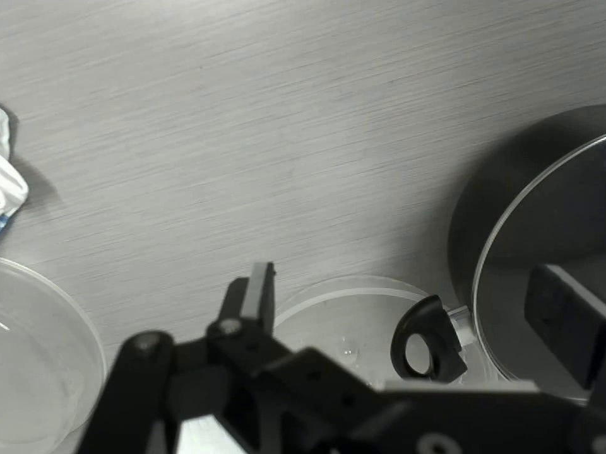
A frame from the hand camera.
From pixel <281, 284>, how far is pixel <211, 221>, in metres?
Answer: approx 0.094 metres
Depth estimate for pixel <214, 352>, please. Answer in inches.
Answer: 4.3 inches, roughly.
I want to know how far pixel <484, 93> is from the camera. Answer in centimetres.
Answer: Looks like 39.4 centimetres.
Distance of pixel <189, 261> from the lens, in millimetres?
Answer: 461 millimetres or so.
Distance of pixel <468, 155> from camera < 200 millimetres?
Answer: No.
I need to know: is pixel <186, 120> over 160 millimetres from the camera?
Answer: Yes.
